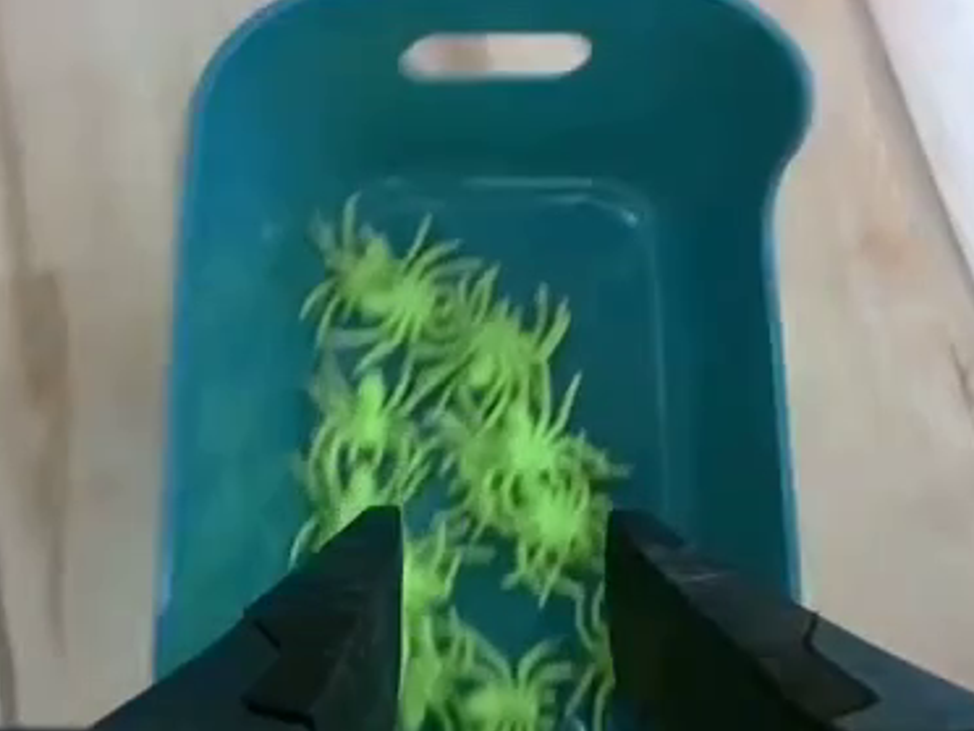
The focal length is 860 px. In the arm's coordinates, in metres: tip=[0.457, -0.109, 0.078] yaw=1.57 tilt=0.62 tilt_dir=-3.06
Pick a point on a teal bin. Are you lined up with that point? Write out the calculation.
Teal bin: pixel (593, 171)
Spot straight below the gripper: (511, 593)
Gap right in the image ≈ 0.019 m
Gap up in the image ≈ 0.089 m
Image right, in the arm's axes = (cos(yaw), sin(yaw)) = (cos(1.57), sin(1.57)) = (0.001, 1.000)
Image up, in the arm's axes = (-sin(yaw), cos(yaw)) = (-1.000, 0.001)
Move = gap right × image right + gap up × image up = 0.019 × (0.001, 1.000) + 0.089 × (-1.000, 0.001) = (-0.089, 0.019) m
Goal = tip + move = (0.457, -0.109) + (-0.089, 0.019) = (0.368, -0.090) m
Length of the move = √((-0.089)² + 0.019²) = 0.091 m
Lined up (within 0.02 m)? 0.091 ≥ 0.02, so no
